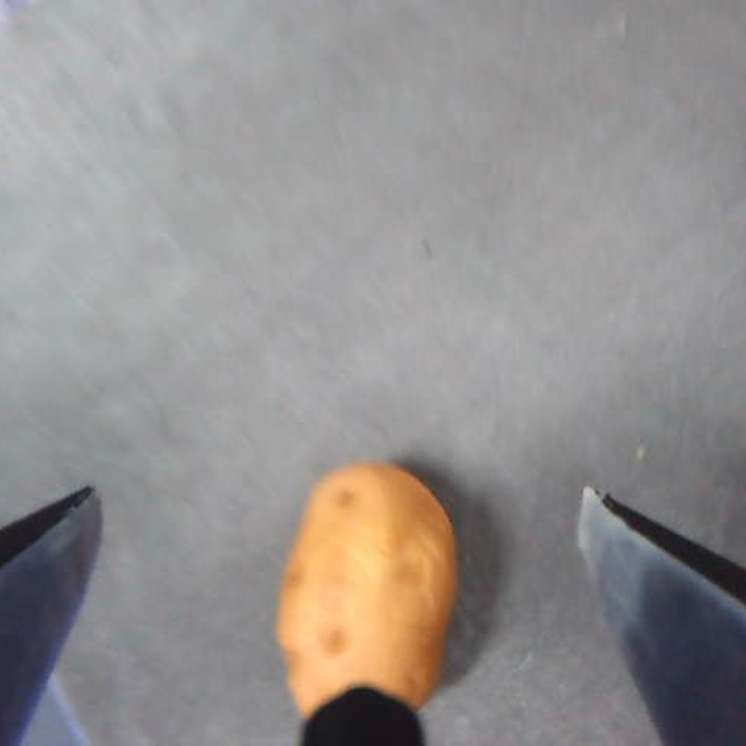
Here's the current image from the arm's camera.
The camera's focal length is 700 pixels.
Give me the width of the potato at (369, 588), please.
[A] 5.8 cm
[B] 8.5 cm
A
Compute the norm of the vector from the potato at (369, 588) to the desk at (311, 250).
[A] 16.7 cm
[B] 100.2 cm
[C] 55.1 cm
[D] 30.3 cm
A
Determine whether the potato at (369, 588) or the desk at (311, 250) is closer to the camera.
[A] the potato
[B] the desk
A
